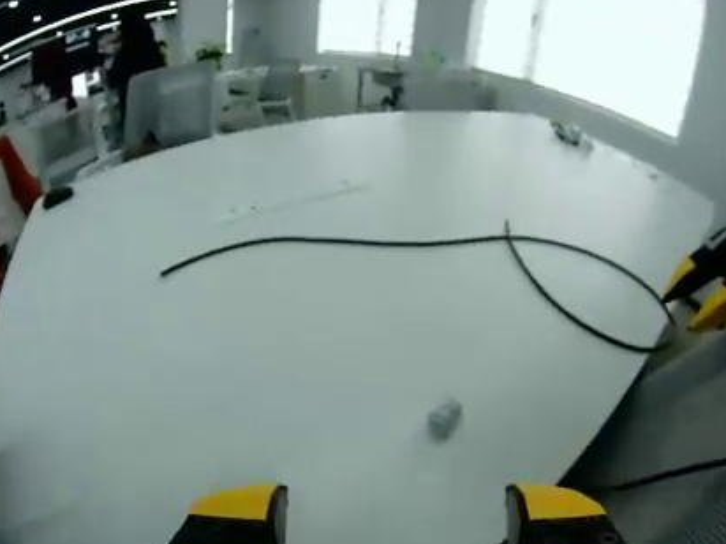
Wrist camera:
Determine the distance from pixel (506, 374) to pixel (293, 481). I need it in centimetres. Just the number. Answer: 23.1
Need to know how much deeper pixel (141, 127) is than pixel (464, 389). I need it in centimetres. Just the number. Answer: 96.7
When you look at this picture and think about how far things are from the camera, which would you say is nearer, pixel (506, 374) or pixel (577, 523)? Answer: pixel (577, 523)
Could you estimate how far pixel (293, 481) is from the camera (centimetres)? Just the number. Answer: 25.2
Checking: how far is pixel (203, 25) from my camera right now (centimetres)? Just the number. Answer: 402.5
